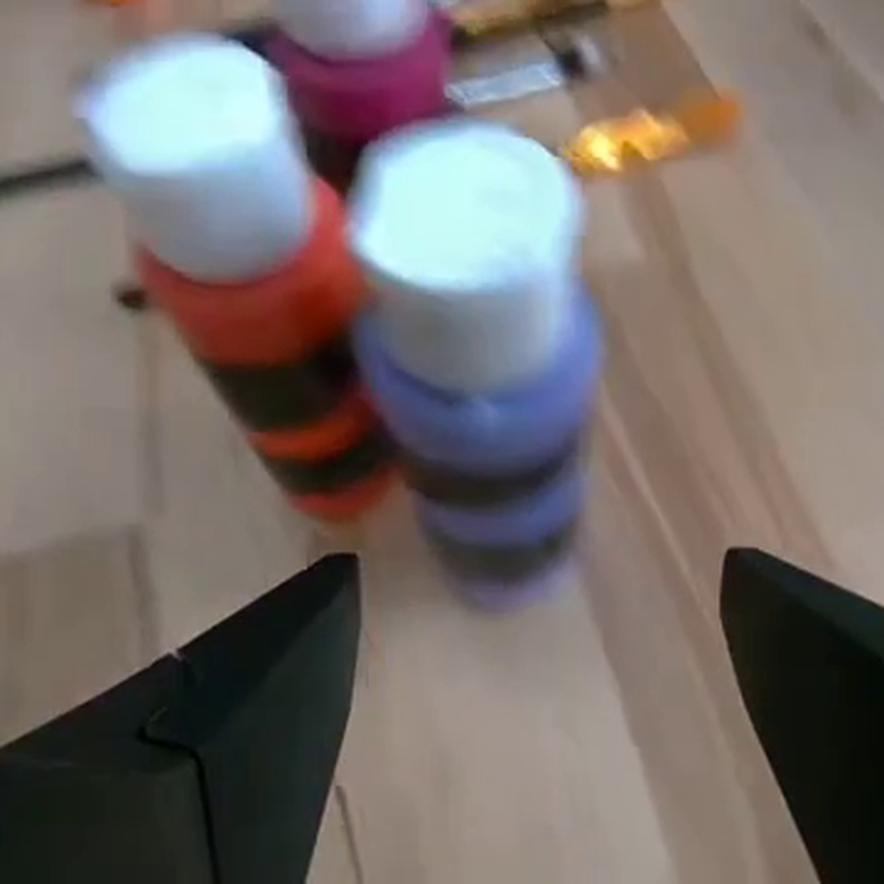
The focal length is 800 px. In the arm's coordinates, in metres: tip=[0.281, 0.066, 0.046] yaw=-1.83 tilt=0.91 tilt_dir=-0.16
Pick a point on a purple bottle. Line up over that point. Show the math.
Purple bottle: at (477, 403)
Where the gripper would land: (571, 688)
Gap right in the image: about -0.009 m
Gap up in the image: about 0.021 m
Image right, in the arm's axes = (cos(yaw), sin(yaw)) = (cos(-1.83), sin(-1.83)) = (-0.256, -0.967)
Image up, in the arm's axes = (-sin(yaw), cos(yaw)) = (0.967, -0.256)
Move = gap right * image right + gap up * image up = -0.009 * (-0.256, -0.967) + 0.021 * (0.967, -0.256) = (0.023, 0.003) m
Target = tip + move = (0.281, 0.066) + (0.023, 0.003) = (0.304, 0.069) m
Length of the move = sqrt(0.023^2 + 0.003^2) = 0.023 m
Lined up already (within 0.02 m)? 0.023 >= 0.02, so no
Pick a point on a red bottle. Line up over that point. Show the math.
Red bottle: at (256, 281)
Where the gripper would land: (571, 688)
Gap right in the image: about -0.041 m
Gap up in the image: about 0.041 m
Image right, in the arm's axes = (cos(yaw), sin(yaw)) = (cos(-1.83), sin(-1.83)) = (-0.256, -0.967)
Image up, in the arm's axes = (-sin(yaw), cos(yaw)) = (0.967, -0.256)
Move = gap right * image right + gap up * image up = -0.041 * (-0.256, -0.967) + 0.041 * (0.967, -0.256) = (0.050, 0.029) m
Target = tip + move = (0.281, 0.066) + (0.050, 0.029) = (0.331, 0.095) m
Length of the move = sqrt(0.050^2 + 0.029^2) = 0.058 m
Lined up already (within 0.02 m)? 0.058 >= 0.02, so no
